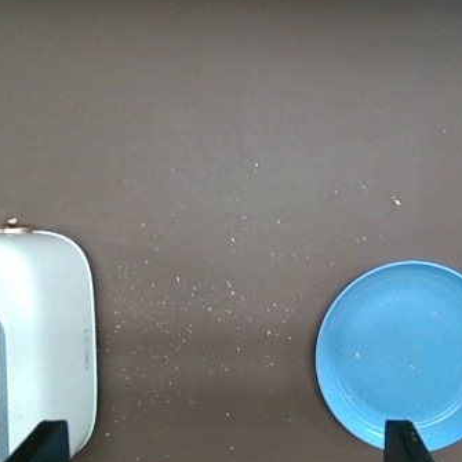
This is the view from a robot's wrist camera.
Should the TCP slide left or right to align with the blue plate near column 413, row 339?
right

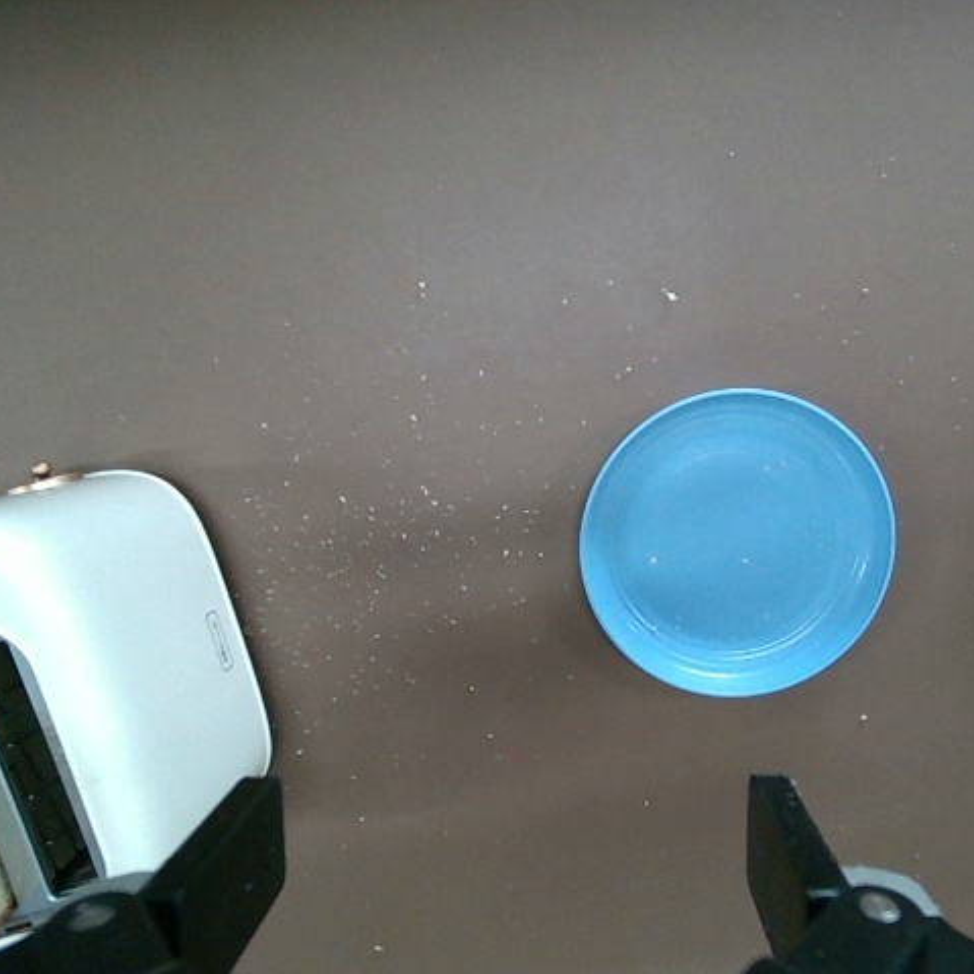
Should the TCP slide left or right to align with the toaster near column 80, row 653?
left

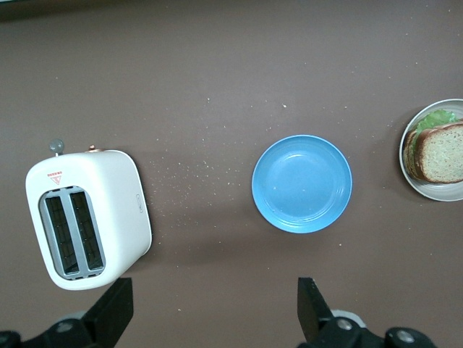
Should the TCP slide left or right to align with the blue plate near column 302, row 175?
right

